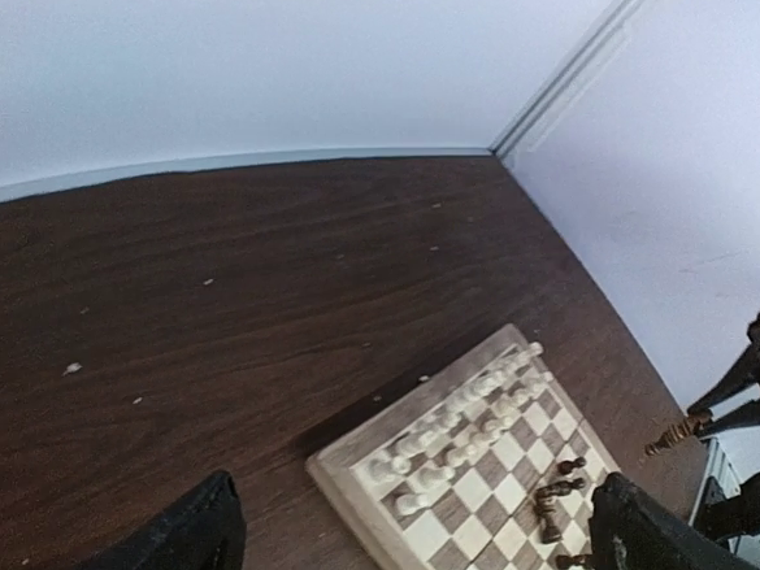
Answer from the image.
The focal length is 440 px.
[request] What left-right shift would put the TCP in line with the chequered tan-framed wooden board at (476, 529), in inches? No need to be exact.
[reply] 2 inches to the right
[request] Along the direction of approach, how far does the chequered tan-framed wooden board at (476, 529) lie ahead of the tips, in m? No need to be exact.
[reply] about 0.14 metres
